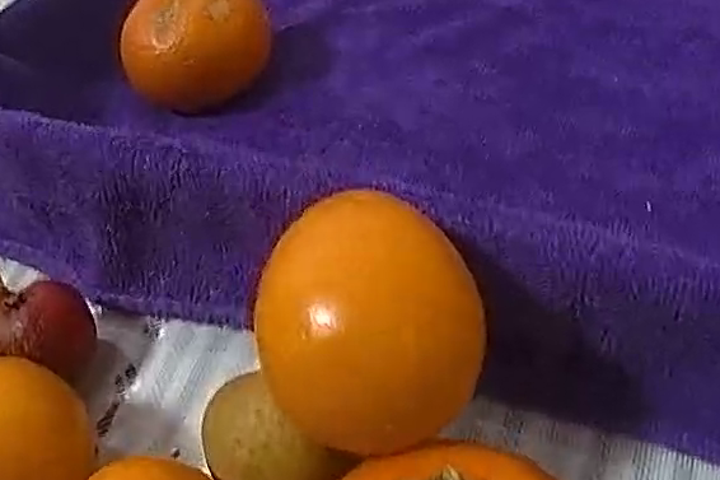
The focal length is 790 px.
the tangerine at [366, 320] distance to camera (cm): 9.7
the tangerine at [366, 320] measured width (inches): 1.3
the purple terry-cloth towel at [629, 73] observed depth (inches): 7.9
